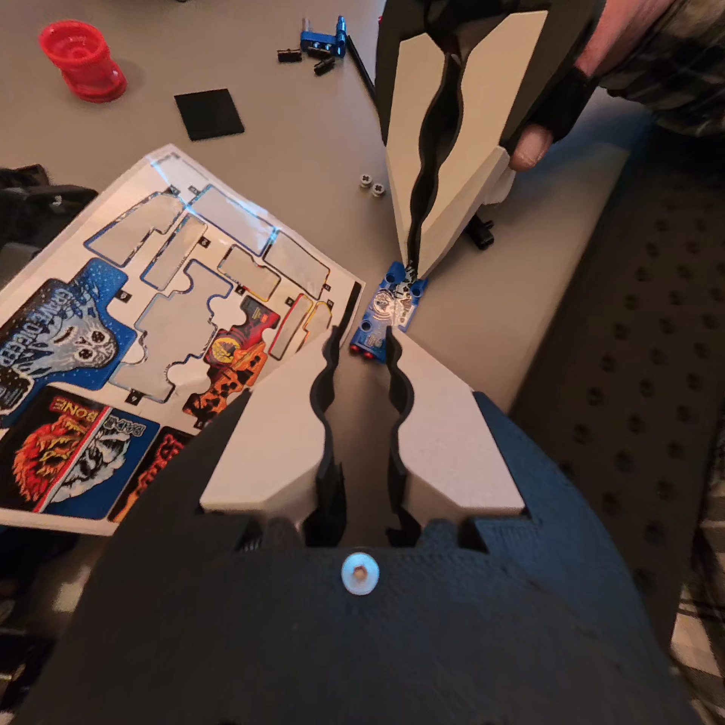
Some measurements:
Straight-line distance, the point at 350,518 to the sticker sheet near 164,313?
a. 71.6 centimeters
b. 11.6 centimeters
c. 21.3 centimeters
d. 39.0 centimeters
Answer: b
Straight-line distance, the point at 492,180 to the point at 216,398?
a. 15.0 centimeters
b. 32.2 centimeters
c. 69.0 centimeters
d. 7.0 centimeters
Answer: a
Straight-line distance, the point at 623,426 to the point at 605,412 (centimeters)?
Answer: 1.1 centimeters
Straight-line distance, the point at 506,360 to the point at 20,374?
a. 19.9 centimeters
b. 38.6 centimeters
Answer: a
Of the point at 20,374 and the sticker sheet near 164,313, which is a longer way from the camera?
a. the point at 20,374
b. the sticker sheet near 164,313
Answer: b
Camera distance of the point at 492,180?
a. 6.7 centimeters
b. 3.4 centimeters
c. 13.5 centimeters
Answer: c
